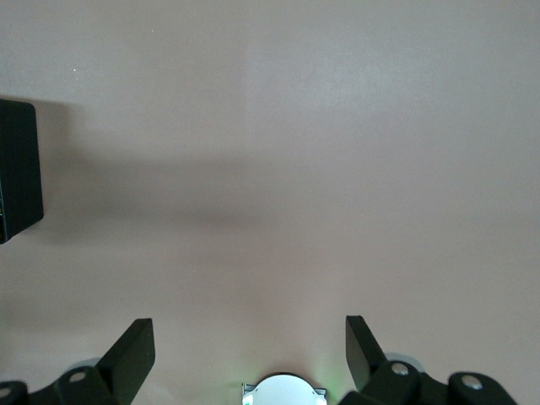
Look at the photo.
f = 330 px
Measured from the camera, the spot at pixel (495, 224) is 606 millimetres away.
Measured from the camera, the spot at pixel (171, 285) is 672 millimetres away.
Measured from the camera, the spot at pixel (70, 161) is 610 millimetres away.
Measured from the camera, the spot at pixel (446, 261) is 630 millimetres away.
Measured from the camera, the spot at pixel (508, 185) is 586 millimetres away.
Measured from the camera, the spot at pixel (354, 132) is 574 millimetres away.
